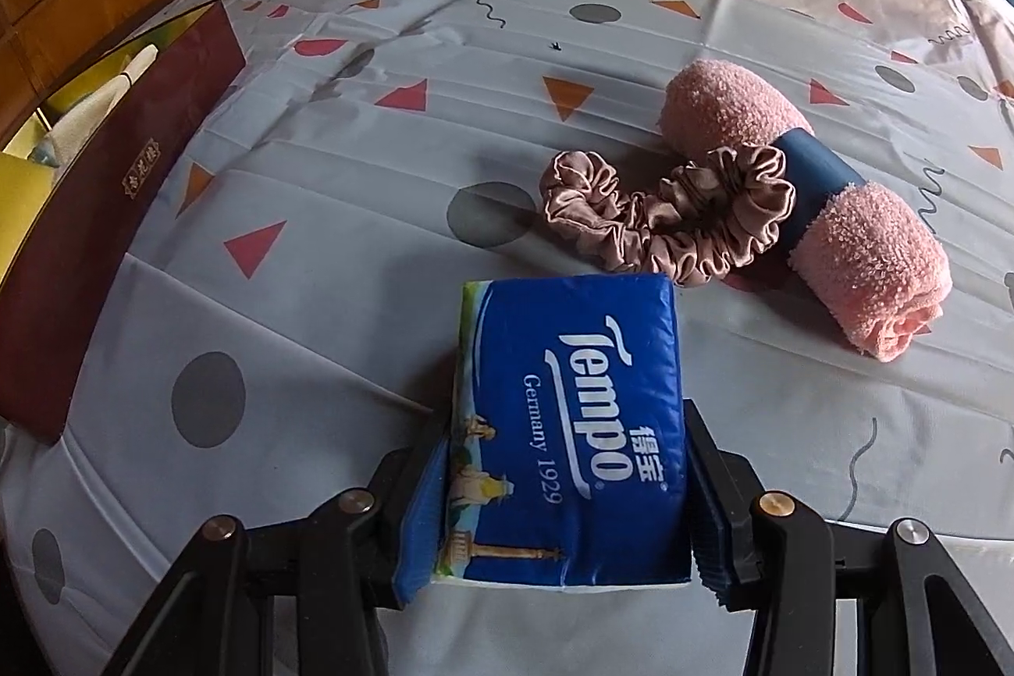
[request] Suppose the pink scrunchie at 713,217 and the blue tissue pack at 569,464 traded spots. Would the pink scrunchie at 713,217 then be farther from the camera than the blue tissue pack at 569,464?
[reply] no
[request] Printing this photo line by line beginning at the top, would the pink scrunchie at 713,217 start printing earlier than the blue tissue pack at 569,464?
[reply] yes
[request] Would a depth camera at this viewpoint give the blue tissue pack at 569,464 a lesser depth reading than the pink scrunchie at 713,217?
[reply] yes
